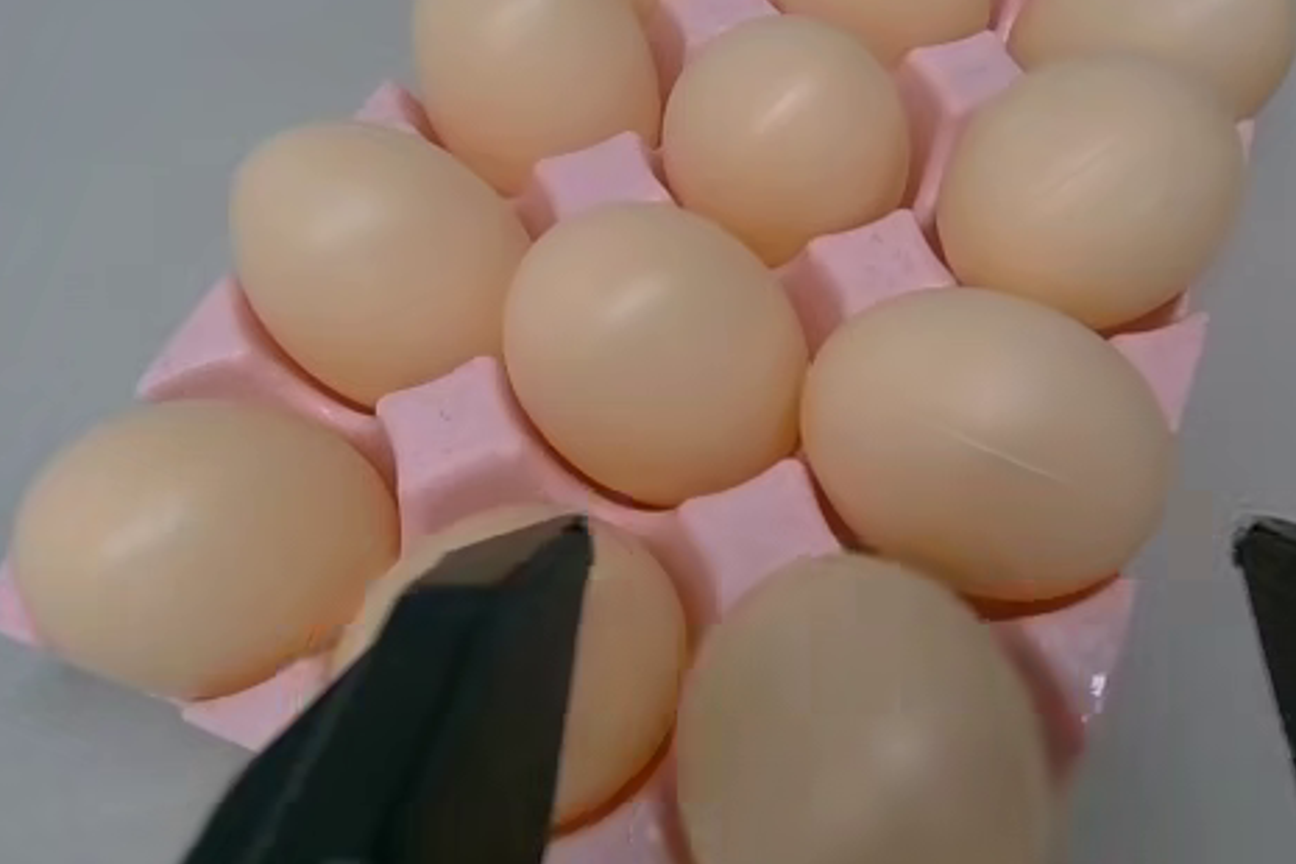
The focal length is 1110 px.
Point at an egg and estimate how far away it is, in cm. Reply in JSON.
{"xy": [862, 781], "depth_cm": 9.8}
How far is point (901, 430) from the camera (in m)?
0.132
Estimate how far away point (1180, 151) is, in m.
0.145
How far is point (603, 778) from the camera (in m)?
0.122
